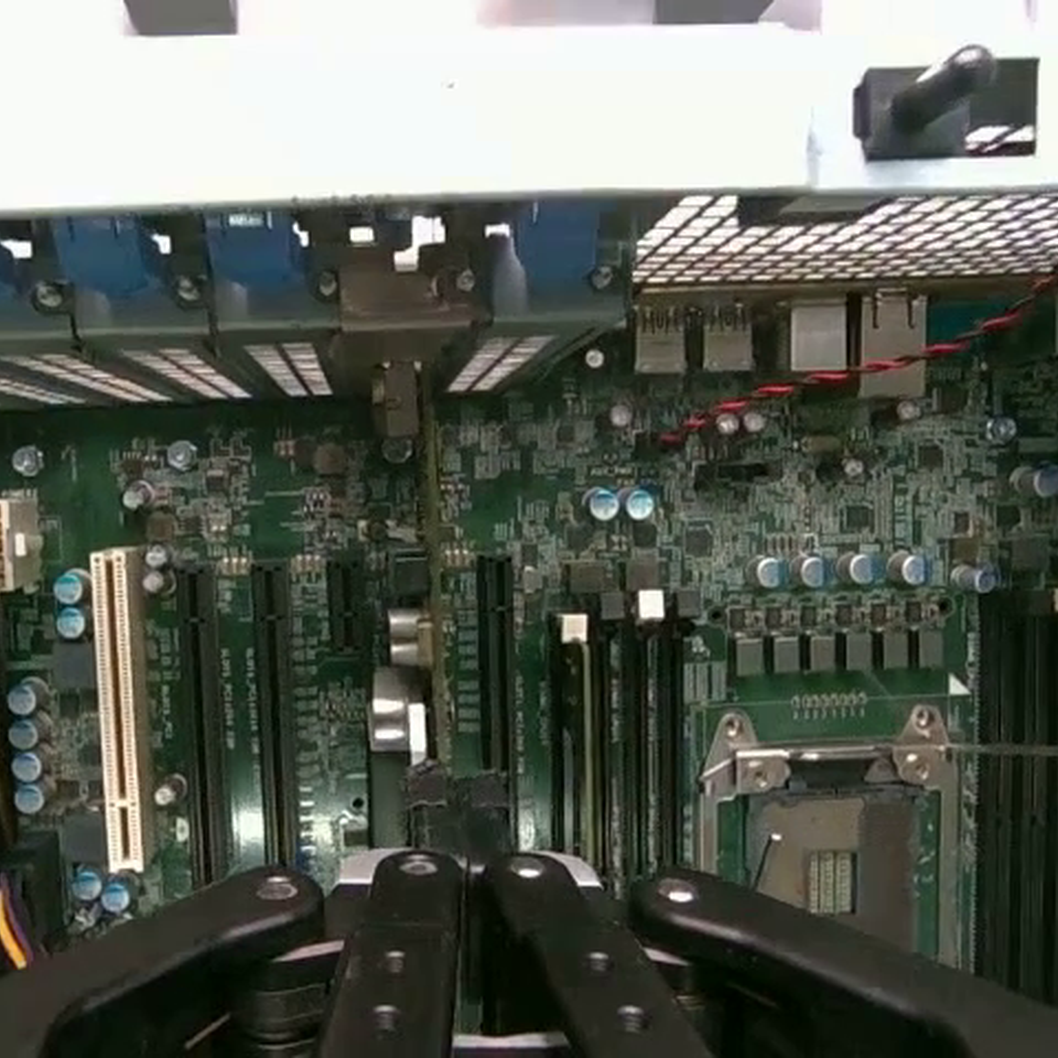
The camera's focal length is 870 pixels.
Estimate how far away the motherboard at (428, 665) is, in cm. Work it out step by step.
Physical size ≈ 27.5 cm
Endpoints: (9, 683), (985, 642)
Apparent size = √((985 - 9)² + (683 - 642)²) = 977 px
Depth = focal length · physical size / apparent size = 870 · 27.5 / 977 = 24.5 cm
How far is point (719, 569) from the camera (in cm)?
24.2
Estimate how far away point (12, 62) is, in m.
0.08
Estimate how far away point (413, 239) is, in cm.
12.5
